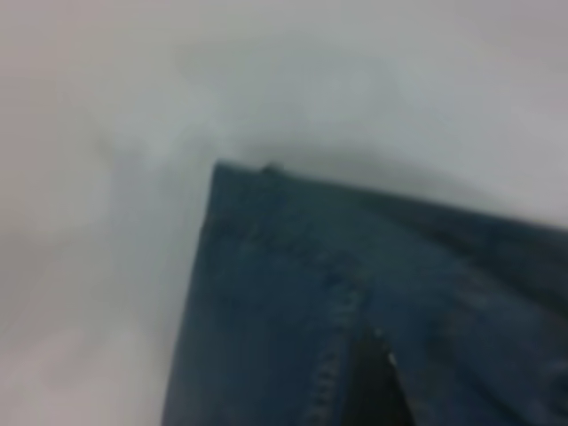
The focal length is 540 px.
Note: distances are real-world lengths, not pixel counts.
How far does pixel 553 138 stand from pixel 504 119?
26 mm

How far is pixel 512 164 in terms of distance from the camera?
289mm

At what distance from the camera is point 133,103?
0.370 metres

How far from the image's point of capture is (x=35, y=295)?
37.6 cm

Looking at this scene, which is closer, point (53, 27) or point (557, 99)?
point (557, 99)

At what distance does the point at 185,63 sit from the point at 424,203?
0.182 meters

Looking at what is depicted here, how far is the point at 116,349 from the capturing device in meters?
0.352

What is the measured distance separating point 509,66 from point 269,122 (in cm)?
14.0

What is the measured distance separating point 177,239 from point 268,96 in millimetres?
107

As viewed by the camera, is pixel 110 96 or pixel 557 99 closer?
pixel 557 99

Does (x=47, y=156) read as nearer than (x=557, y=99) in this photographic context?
No

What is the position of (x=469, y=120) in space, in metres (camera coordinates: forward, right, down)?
(0.301, 0.105, -0.054)

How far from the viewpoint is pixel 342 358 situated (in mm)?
290

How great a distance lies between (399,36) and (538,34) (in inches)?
2.93

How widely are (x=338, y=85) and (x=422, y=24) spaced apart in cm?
5.9

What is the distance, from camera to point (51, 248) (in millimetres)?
375

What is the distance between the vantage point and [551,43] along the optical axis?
0.966 feet

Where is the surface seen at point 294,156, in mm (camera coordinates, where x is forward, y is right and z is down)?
(328, 9, -37)

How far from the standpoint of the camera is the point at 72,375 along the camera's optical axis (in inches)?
14.25

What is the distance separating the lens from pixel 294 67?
1.107ft

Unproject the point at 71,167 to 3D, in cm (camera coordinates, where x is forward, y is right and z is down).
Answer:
(38.1, -14.5, -3.5)
